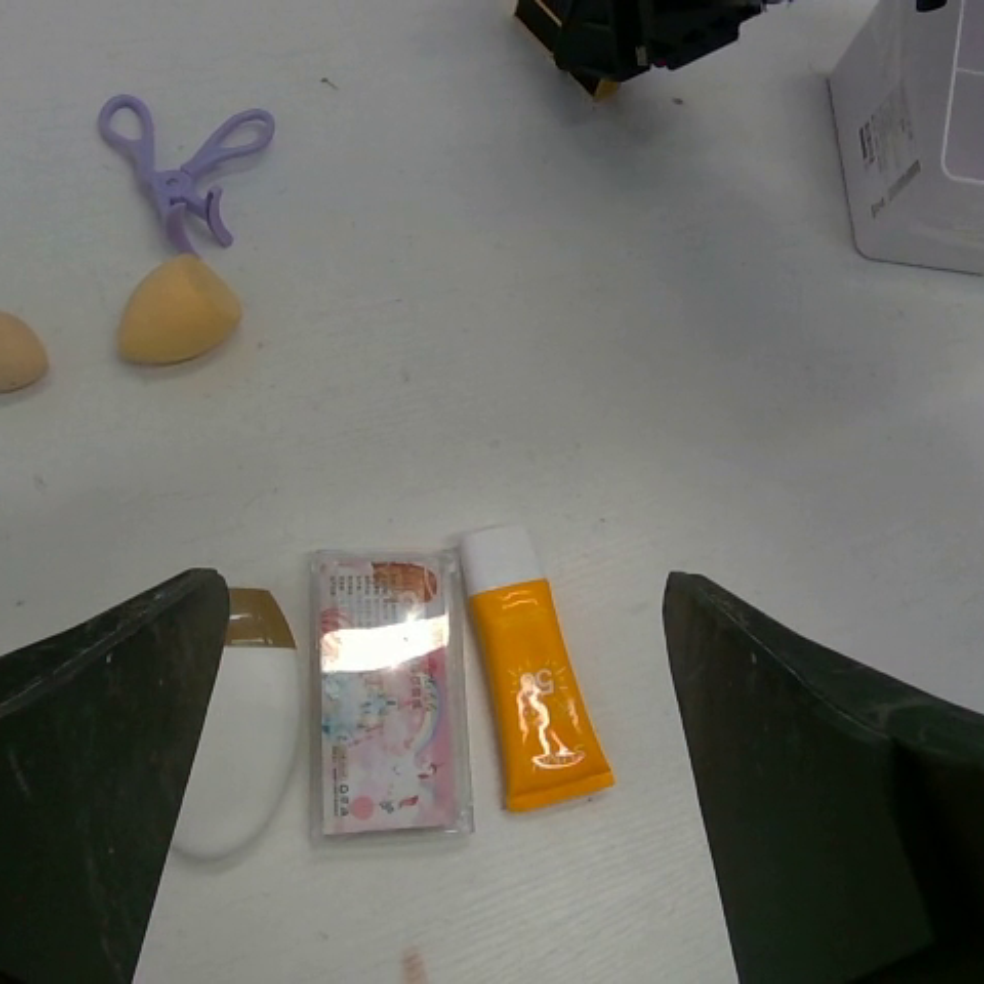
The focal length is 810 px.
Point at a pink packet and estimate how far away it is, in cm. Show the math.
Pixel: (388, 630)
Edge pixels: (387, 555), (394, 831)
Size in the image = √((394 − 387)² + (831 − 555)²) = 276 px
Physical size ≈ 11.0 cm
Distance = focal length × physical size ÷ size in the image = 810 × 11.0 ÷ 276 = 32.3 cm
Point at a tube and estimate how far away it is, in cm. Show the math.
Pixel: (552, 753)
Edge pixels: (486, 529), (562, 799)
Size in the image = √((562 − 486)² + (799 − 529)²) = 280 px
Physical size ≈ 11.6 cm
Distance = focal length × physical size ÷ size in the image = 810 × 11.6 ÷ 280 = 33.6 cm
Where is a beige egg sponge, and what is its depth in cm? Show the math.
Pixel: (183, 308)
Edge pixels: (131, 362), (218, 275)
Size in the image = √((218 − 131)² + (362 − 275)²) = 123 px
Physical size ≈ 5.4 cm
Distance = focal length × physical size ÷ size in the image = 810 × 5.4 ÷ 123 = 35.6 cm
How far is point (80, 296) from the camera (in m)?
0.368
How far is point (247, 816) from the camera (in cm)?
30.2
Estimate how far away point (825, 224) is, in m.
0.467
